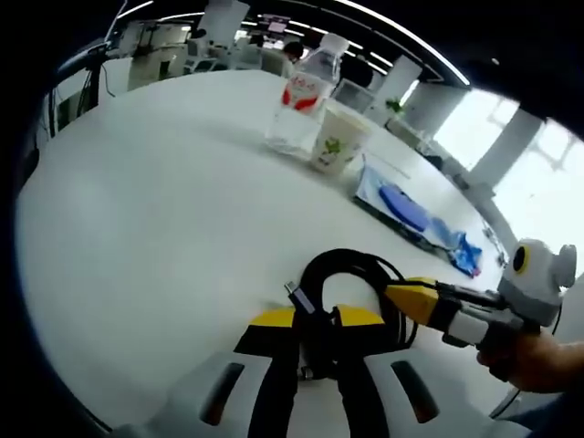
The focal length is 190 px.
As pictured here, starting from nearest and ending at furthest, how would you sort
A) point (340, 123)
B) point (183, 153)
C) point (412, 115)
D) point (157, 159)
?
point (157, 159)
point (183, 153)
point (340, 123)
point (412, 115)

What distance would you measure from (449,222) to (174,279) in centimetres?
56.0

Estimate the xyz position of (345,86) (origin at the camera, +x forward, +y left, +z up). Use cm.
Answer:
(162.9, -35.4, 145.1)

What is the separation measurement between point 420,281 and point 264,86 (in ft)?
2.22

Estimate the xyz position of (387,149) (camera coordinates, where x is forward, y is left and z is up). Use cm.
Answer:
(56.4, -24.7, 24.6)

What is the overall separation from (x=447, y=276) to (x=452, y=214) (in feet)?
1.12

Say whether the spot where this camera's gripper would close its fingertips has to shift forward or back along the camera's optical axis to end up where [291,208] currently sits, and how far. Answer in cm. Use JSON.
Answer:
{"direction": "forward", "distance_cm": 6.5}

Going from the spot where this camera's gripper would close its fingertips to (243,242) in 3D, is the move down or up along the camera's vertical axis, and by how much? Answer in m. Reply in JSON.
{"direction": "up", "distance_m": 0.037}

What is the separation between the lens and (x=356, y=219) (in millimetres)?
226

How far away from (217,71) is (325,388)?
874 mm

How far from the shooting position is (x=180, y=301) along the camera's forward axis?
0.304ft

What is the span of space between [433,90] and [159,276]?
630.3 centimetres

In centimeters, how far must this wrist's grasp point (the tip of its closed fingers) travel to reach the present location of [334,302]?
2.9

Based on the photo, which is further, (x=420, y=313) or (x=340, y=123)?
(x=340, y=123)

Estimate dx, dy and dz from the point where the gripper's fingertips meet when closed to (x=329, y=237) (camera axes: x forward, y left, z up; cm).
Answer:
(6.2, -2.0, 3.8)

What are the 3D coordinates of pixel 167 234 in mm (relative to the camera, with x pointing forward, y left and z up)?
(114, 107, -7)

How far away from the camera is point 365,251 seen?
0.20 meters

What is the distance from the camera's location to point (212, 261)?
0.395ft

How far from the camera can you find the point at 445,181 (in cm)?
87.4

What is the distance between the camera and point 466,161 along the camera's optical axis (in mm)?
2381

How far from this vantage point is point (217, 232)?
13.7 centimetres

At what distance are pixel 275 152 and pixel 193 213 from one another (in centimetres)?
14.7

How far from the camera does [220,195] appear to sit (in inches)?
6.29

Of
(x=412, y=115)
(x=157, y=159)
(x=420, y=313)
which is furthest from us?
(x=412, y=115)

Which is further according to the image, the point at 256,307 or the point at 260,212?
the point at 260,212

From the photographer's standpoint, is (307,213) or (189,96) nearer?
(307,213)

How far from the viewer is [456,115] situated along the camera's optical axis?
2.75 m
